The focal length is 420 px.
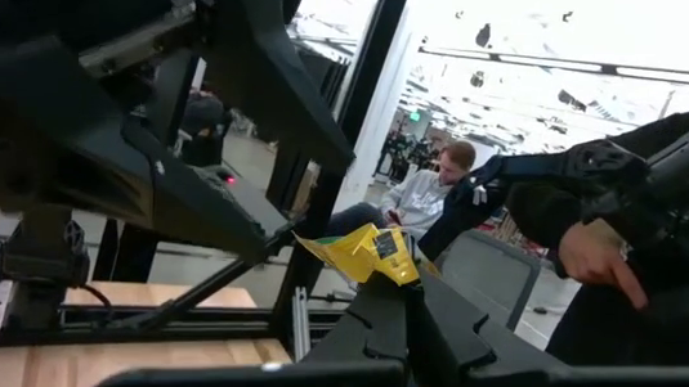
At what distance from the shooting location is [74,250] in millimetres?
550

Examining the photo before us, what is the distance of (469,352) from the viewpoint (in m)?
0.061

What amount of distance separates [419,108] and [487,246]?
3.249 m

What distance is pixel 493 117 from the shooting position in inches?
171.05

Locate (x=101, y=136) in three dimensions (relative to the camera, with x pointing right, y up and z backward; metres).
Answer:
(-0.064, 0.015, -0.115)

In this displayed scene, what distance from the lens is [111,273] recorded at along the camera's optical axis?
953mm

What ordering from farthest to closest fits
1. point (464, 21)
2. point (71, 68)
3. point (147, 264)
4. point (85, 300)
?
point (464, 21) > point (147, 264) > point (85, 300) > point (71, 68)

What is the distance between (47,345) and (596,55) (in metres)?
4.415

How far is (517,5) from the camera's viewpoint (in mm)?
4202

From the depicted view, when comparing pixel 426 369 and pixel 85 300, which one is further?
pixel 85 300

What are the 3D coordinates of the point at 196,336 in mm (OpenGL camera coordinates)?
(-240, -233, -685)

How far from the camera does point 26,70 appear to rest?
0.354 feet

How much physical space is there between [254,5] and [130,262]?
93.8 centimetres

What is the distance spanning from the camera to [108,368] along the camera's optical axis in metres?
0.565

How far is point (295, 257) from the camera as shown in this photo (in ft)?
2.405

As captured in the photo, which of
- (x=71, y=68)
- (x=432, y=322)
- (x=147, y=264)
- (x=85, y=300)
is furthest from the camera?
(x=147, y=264)

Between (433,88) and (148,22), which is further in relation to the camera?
(433,88)

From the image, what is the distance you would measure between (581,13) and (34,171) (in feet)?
15.316

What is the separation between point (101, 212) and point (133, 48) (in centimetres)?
5.7

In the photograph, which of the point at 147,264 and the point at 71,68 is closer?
the point at 71,68

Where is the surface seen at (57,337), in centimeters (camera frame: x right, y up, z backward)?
(-38.5, -19.4, -57.4)

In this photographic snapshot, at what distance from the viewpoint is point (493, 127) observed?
4339 millimetres

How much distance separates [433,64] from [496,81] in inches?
31.32
